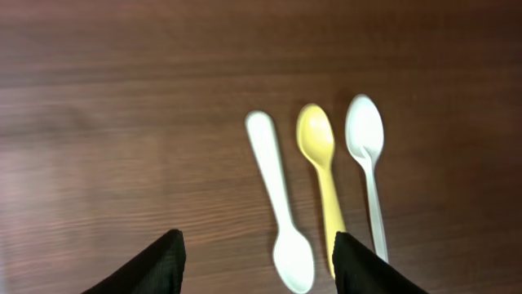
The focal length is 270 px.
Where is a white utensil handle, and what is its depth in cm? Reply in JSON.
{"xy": [258, 121], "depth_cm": 23.8}
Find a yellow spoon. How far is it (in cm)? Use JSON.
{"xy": [316, 143], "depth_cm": 23.7}
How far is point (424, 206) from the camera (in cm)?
25.9
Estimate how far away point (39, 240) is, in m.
0.209
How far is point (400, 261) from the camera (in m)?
0.251
